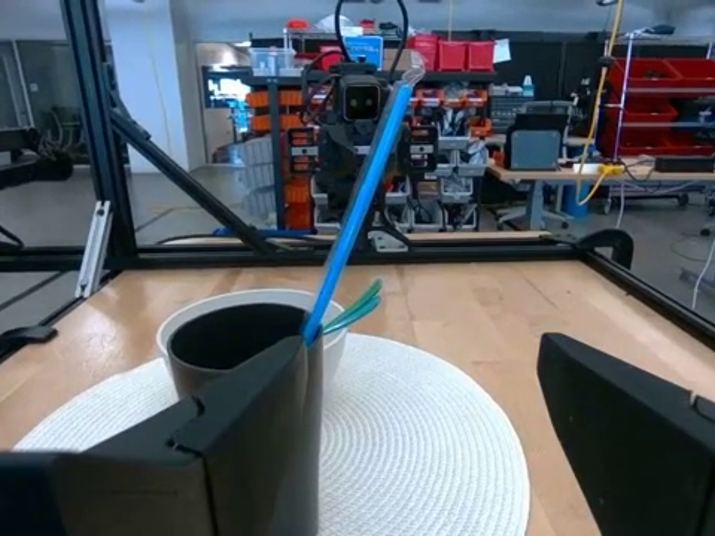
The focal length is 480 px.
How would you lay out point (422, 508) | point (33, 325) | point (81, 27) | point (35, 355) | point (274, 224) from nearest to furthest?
1. point (422, 508)
2. point (35, 355)
3. point (33, 325)
4. point (81, 27)
5. point (274, 224)

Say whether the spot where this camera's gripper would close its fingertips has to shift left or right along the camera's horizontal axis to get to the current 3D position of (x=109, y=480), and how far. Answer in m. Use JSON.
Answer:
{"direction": "left", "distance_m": 0.036}

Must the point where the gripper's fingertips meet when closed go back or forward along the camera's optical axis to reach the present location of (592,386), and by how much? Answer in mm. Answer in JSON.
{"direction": "back", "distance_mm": 26}

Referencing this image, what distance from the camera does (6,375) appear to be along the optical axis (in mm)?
463

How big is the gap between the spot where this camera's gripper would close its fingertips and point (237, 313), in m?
0.184

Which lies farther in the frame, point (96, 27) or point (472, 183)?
point (472, 183)

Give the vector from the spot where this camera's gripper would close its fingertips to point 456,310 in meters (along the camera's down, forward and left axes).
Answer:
(0.033, 0.475, -0.107)

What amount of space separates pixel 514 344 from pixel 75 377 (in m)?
0.432

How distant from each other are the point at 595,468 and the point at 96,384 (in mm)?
458

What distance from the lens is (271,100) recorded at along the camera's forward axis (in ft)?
8.989

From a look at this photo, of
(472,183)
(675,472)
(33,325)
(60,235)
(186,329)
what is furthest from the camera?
(60,235)

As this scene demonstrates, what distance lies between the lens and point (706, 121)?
142.08 inches

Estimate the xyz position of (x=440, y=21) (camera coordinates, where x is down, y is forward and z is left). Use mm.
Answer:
(-2234, 4333, -750)

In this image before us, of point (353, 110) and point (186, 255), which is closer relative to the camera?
point (353, 110)

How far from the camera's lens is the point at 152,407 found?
1.323 ft

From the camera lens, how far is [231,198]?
157.11 inches

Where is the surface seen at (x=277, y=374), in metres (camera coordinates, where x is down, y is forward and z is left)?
(0.019, 0.085, 0.014)

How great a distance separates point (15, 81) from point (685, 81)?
5745 mm

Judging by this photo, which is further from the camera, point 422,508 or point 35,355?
point 35,355

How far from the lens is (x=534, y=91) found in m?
4.317

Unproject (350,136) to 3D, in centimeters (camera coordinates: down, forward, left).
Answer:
(-15.7, 57.3, 0.8)

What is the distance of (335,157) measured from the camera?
559 millimetres

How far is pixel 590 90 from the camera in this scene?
398.5 cm

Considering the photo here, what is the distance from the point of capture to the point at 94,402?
0.413 meters

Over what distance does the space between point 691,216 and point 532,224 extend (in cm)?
264.6

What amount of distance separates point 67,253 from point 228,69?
448.7 cm

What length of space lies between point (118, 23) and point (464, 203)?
421.3 cm
